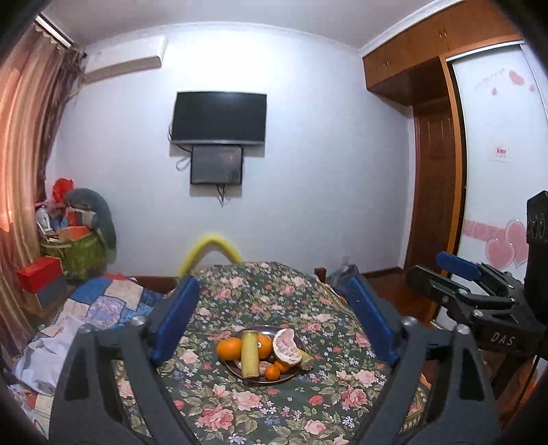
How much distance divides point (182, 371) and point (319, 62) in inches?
90.64

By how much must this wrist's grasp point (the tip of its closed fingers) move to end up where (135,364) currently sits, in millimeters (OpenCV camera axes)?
(-45, 12, -85)

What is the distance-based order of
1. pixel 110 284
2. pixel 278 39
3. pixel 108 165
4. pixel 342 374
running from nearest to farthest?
pixel 342 374, pixel 110 284, pixel 108 165, pixel 278 39

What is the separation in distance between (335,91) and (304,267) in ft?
5.532

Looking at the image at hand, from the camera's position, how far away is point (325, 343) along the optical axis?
0.464 m

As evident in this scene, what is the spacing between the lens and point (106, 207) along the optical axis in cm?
127.4

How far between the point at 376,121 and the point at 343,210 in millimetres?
1026

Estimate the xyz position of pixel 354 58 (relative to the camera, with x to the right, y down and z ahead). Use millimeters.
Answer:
(852, -1732, 1630)

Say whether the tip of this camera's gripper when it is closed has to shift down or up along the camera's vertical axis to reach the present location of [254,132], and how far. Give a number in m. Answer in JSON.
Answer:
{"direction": "up", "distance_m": 0.705}

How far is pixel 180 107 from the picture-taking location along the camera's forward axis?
132.3 centimetres

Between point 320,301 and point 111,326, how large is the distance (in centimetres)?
89.3

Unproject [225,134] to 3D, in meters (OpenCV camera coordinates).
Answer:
(-0.362, -0.640, 1.452)

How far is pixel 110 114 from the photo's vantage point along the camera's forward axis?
3.989ft

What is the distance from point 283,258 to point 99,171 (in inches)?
70.99

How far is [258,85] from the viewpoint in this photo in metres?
1.495

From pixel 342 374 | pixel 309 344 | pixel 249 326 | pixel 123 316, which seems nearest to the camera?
pixel 342 374

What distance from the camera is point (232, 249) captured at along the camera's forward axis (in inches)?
66.03

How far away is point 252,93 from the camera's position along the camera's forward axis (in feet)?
4.717

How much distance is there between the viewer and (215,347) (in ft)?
1.409

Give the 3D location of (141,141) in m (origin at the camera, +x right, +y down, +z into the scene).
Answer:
(-1.065, -0.632, 1.352)

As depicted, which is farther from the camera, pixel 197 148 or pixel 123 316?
pixel 197 148

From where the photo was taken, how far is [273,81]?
151.8cm

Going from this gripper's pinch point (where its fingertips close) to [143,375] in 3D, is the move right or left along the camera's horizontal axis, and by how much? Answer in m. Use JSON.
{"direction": "left", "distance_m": 0.040}

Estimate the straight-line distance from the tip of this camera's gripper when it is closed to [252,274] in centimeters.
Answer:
75.9

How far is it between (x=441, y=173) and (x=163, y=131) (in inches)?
100.40

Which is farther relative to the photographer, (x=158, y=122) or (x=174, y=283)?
(x=158, y=122)

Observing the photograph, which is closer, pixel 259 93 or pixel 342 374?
pixel 342 374
